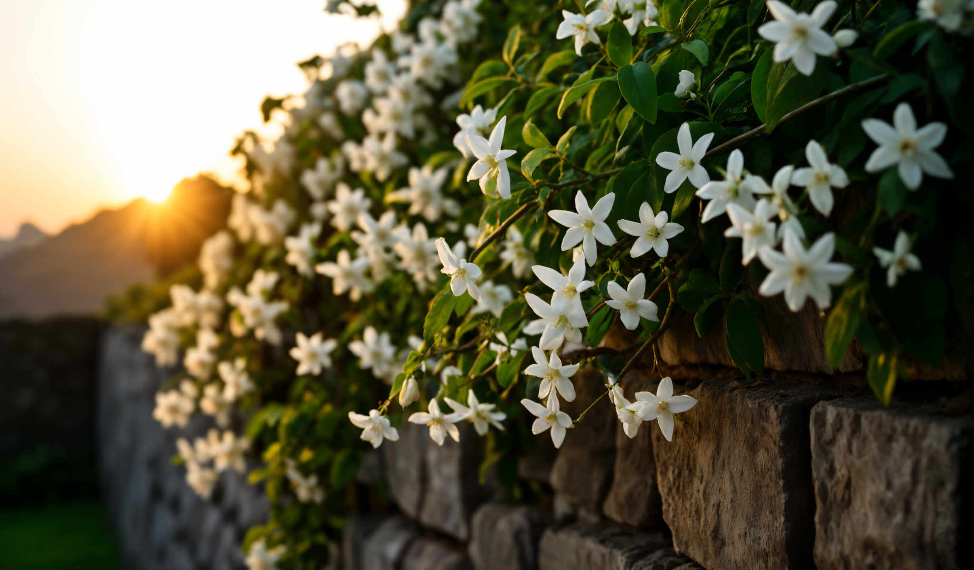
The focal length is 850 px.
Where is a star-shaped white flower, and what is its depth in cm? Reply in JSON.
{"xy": [803, 270], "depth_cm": 47.9}
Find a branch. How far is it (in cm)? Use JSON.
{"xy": [797, 113], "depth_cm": 53.6}
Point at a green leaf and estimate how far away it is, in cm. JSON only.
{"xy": [843, 323], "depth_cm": 49.7}
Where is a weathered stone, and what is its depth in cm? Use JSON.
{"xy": [635, 469], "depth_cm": 86.9}
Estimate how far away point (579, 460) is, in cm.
96.2
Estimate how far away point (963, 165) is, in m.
0.49
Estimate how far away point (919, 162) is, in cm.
47.5
